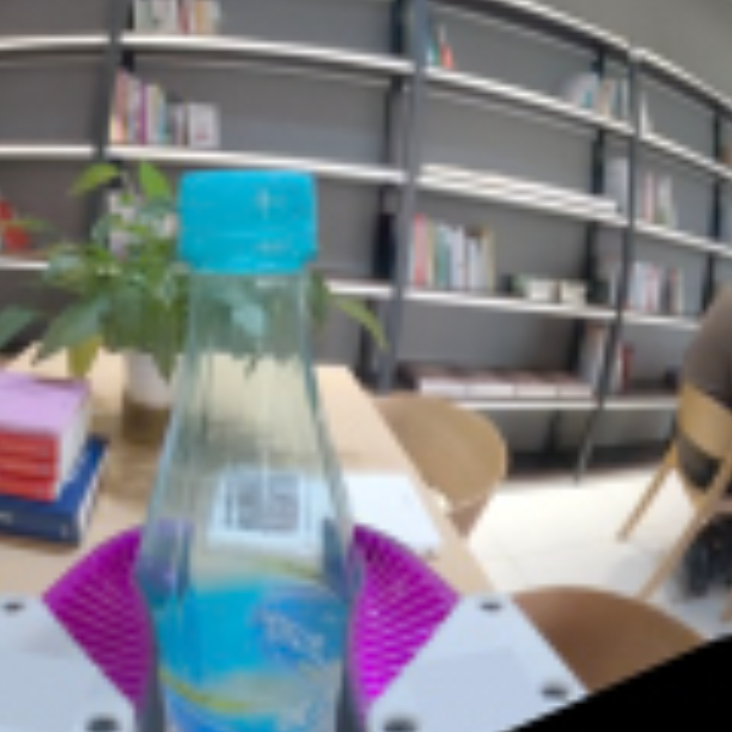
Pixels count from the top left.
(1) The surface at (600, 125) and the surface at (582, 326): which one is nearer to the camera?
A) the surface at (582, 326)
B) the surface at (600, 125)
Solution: B)
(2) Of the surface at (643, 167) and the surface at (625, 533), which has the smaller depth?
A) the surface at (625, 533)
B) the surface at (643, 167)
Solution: A)
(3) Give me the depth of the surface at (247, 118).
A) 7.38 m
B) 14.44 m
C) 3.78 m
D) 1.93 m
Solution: D)
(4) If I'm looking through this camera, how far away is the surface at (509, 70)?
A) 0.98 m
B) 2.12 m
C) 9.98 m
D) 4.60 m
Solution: B)
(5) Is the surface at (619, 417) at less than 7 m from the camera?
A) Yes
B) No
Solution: A)
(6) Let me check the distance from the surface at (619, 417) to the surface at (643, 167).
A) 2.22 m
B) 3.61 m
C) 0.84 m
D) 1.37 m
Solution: D)
